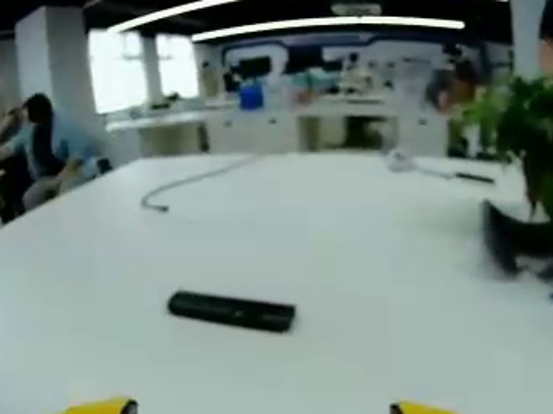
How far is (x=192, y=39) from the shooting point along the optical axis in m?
5.246

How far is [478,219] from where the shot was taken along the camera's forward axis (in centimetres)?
57.8

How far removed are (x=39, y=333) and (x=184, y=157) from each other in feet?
3.180

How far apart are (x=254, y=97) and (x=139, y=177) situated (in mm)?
2392

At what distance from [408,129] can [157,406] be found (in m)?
2.466

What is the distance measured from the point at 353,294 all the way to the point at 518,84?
41.7 centimetres

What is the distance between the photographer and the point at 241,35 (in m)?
5.193

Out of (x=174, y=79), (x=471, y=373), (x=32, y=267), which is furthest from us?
(x=174, y=79)

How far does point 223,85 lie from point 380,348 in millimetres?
5307

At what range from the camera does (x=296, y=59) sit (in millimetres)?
4968

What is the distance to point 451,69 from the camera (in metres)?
2.693

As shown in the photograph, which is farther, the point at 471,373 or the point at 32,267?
the point at 32,267

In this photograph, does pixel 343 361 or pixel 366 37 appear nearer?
pixel 343 361

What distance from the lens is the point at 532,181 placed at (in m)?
0.427

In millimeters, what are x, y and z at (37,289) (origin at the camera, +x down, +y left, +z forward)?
(122, 365, 442)

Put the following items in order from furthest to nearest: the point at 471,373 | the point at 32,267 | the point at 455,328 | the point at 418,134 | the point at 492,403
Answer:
the point at 418,134
the point at 32,267
the point at 455,328
the point at 471,373
the point at 492,403

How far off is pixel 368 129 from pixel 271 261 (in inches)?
119.70

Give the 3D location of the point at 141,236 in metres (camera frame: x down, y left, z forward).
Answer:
(0.052, 0.246, 0.611)

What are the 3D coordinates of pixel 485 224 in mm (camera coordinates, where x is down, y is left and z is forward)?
(20, -291, 432)

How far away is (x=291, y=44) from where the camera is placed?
495.9 cm

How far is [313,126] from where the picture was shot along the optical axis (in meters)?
3.116

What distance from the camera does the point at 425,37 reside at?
14.037ft

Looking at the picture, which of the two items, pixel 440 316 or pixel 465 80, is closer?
pixel 440 316
